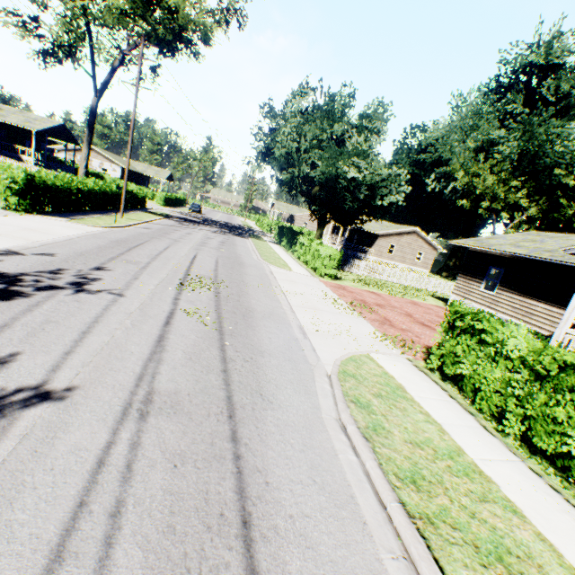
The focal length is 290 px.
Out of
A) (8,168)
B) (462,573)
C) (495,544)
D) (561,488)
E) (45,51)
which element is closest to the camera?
(462,573)

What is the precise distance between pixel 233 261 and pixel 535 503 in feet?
48.6

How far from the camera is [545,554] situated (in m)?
3.48

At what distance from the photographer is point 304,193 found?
25250mm

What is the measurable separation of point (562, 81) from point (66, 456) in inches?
2464

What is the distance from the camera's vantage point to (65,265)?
354 inches

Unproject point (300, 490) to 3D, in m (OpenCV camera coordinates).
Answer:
(0.16, 2.54, 3.58)

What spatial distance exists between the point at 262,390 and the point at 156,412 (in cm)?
186

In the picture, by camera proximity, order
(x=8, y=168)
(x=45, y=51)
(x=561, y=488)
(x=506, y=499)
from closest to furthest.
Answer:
1. (x=506, y=499)
2. (x=561, y=488)
3. (x=8, y=168)
4. (x=45, y=51)

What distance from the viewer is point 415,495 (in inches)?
151

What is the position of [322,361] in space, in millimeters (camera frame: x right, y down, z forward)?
(859, 1840, 7137)

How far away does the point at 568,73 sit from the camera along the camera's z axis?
3947 cm

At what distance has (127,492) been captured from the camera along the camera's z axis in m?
3.03

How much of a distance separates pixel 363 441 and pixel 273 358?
2.68 meters

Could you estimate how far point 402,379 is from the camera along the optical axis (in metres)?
7.14

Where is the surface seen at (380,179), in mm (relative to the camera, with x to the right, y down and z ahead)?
(7060, -8220, 21828)

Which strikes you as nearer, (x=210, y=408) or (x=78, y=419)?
(x=78, y=419)

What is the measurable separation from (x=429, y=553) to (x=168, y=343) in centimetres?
532

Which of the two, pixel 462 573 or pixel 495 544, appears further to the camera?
pixel 495 544

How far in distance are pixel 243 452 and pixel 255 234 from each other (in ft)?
123

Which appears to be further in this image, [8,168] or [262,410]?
[8,168]

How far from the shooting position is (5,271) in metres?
7.44

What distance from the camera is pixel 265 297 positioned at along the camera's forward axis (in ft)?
36.8
